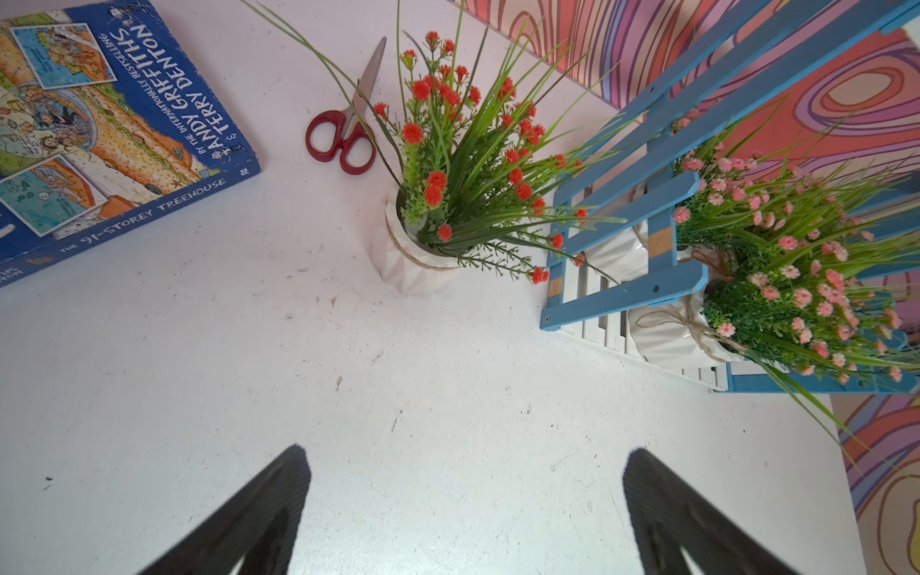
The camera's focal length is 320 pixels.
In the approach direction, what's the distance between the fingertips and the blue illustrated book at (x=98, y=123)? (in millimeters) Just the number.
180
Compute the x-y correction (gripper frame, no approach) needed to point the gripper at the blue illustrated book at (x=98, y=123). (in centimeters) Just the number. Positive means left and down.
(24.8, -8.0)
